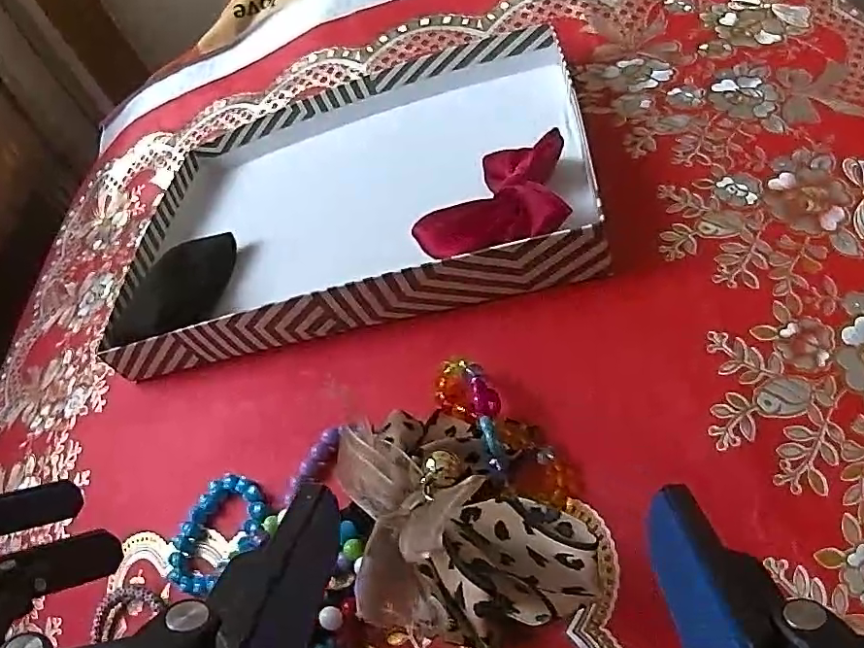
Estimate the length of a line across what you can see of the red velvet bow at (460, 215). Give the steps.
Real size ≈ 7.3 cm
Opposite edges: (412, 235), (542, 183)
Size in pixels = √((542 - 412)² + (235 - 183)²) = 140 px
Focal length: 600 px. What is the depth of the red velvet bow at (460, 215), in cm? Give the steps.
Depth = focal length × real size / size in pixels = 600 × 7.3 / 140 = 31.3 cm
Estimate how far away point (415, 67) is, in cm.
42.2
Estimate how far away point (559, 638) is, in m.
0.203
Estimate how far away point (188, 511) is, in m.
0.290
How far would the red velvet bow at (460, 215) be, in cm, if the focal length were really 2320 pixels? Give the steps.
Depth = focal length × real size / size in pixels = 2320 × 7.3 / 140 = 121.0 cm
